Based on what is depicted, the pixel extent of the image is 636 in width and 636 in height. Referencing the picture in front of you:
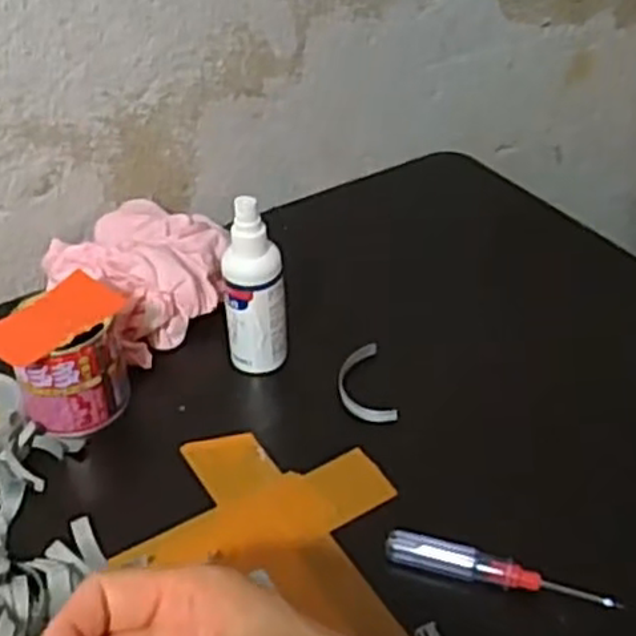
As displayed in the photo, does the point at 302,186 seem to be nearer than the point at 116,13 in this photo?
No

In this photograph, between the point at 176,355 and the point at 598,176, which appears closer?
the point at 176,355

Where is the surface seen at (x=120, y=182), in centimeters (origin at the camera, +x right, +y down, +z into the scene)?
(-15.6, -10.8, 66.0)

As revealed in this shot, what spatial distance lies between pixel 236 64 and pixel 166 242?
0.159 m

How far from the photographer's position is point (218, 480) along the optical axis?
0.516 meters

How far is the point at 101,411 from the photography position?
0.546 metres

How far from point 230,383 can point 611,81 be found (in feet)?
1.984

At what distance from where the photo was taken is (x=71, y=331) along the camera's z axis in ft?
1.689

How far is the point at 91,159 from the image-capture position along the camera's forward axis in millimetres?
634

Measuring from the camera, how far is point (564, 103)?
0.899 metres

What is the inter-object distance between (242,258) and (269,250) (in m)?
0.018

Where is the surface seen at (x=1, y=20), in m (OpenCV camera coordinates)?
(-0.210, -0.198, 0.545)

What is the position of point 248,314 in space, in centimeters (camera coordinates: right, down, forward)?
(-4.5, -0.4, 55.5)

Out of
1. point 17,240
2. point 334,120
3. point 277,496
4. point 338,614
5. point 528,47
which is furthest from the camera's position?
point 528,47

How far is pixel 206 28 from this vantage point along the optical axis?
0.625m

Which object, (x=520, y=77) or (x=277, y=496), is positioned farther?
(x=520, y=77)

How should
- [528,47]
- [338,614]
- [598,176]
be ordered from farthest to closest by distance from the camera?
[598,176] > [528,47] > [338,614]

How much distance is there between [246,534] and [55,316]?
0.577ft

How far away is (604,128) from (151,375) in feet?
2.114

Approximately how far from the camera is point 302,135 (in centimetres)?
73.2

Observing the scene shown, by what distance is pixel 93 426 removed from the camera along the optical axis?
547mm

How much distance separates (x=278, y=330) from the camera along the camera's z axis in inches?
22.51

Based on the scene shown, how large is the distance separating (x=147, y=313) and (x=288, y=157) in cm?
22.4
